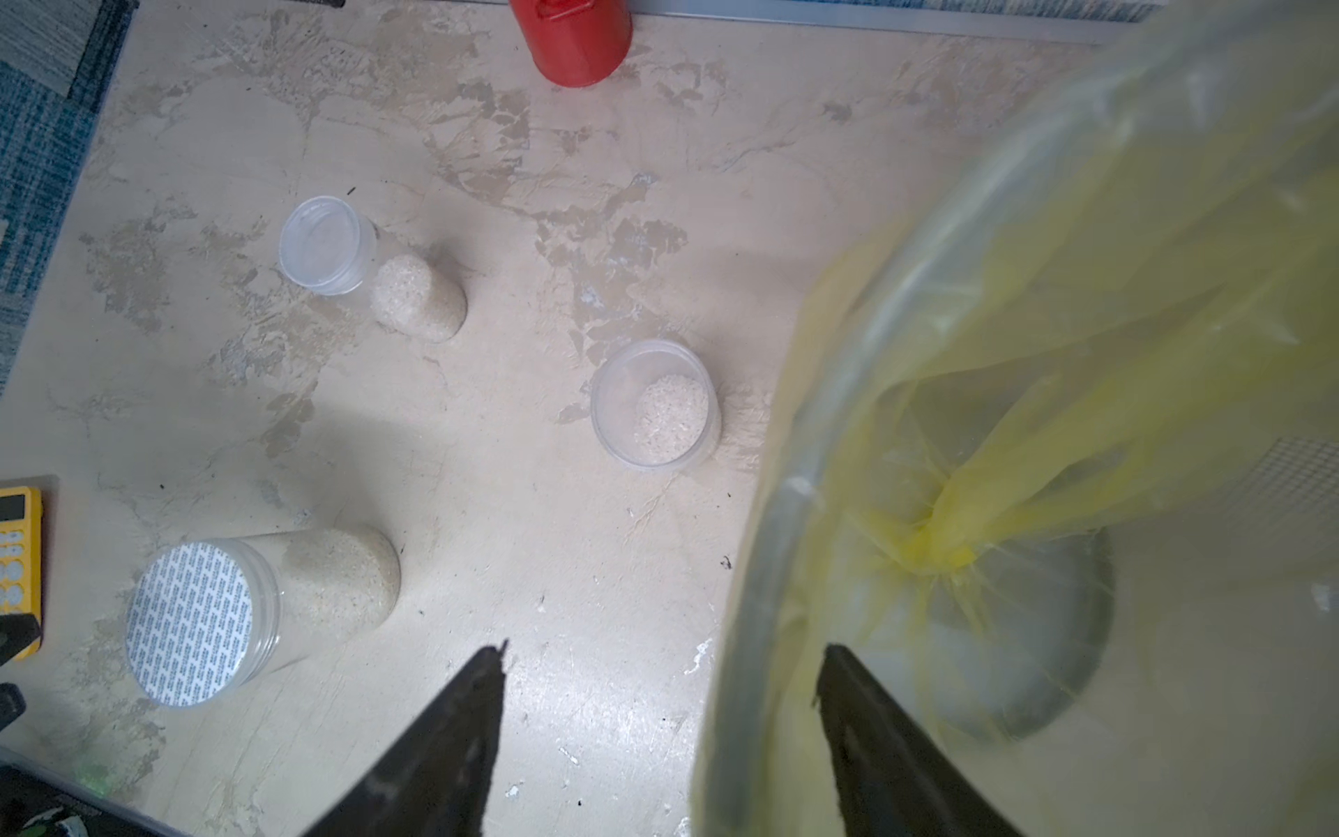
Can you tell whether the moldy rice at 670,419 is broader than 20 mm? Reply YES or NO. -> YES
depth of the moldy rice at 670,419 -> 245 mm
